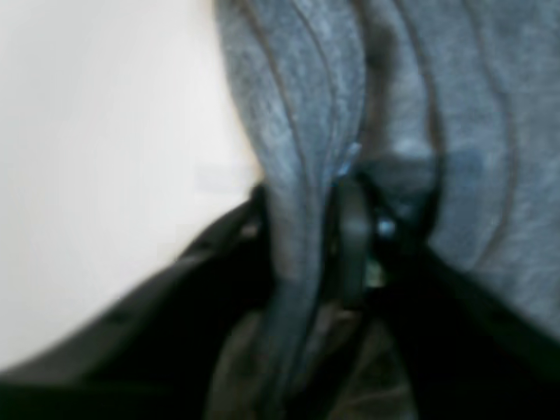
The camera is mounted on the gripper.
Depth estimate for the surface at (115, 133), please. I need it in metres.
0.11

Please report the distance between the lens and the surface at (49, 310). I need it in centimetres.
14

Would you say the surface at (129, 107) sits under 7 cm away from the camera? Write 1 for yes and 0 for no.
0

